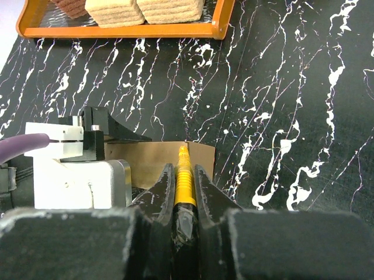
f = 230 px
farthest of pixel 289,202 and the yellow cutter at 184,175 - Pixel 289,202.
farthest of pixel 259,151 and pixel 82,51 - Pixel 82,51.
farthest of pixel 188,207 and pixel 248,65 - Pixel 248,65.
farthest of pixel 301,41 and pixel 2,104 - Pixel 2,104.
